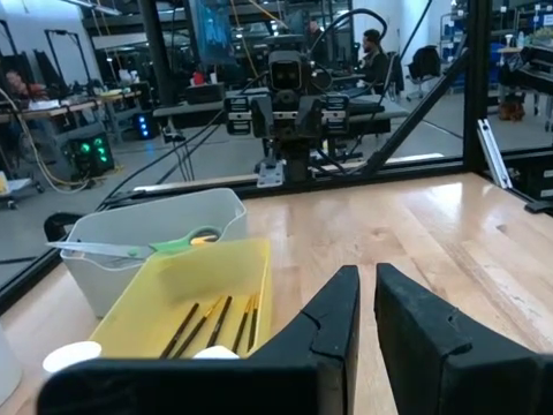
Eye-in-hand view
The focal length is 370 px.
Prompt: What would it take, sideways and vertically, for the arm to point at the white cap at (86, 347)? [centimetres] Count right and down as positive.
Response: [-14.7, +8.8]

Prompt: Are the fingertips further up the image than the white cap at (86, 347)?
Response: yes

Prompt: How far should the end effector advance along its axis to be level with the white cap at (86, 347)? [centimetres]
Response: 7.3

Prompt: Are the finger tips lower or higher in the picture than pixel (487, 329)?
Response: higher

